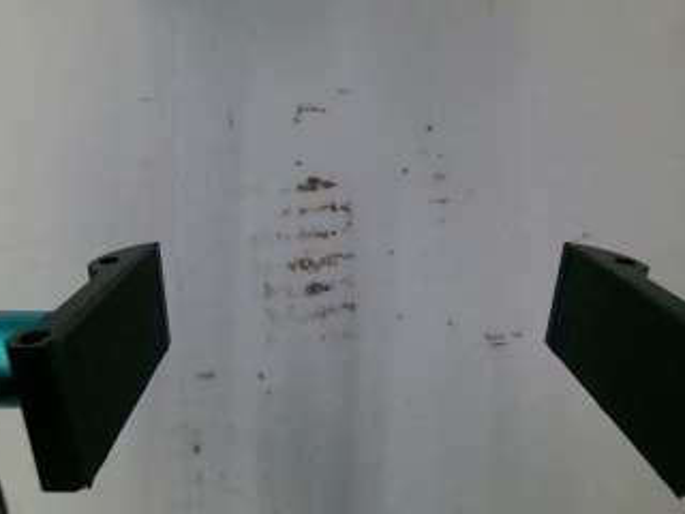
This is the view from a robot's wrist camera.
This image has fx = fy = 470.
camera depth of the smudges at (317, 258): 20.4 centimetres
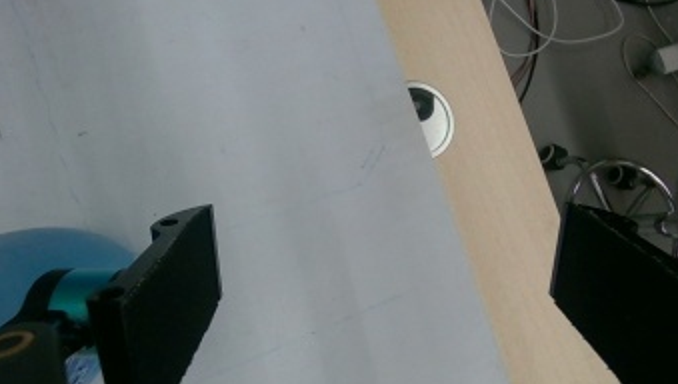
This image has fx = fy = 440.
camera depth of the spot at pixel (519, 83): 116.0 centimetres
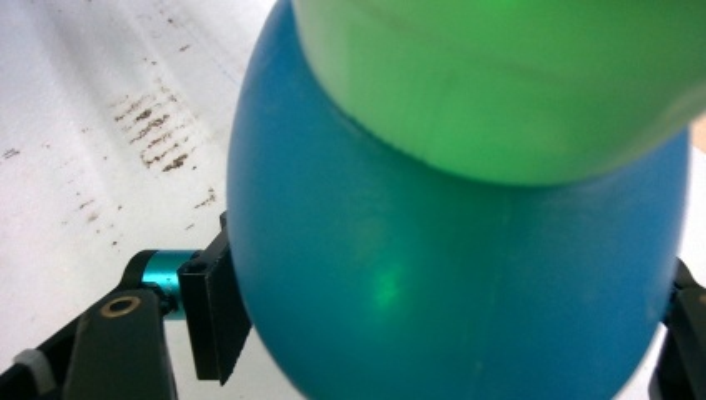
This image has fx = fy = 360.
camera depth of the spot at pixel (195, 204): 21.3 centimetres
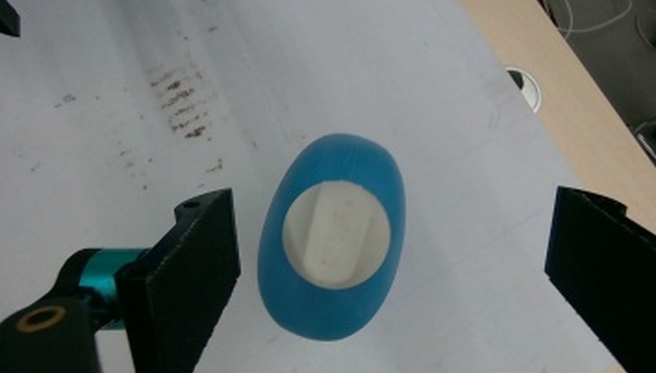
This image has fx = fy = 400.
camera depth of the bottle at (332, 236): 11.7 centimetres
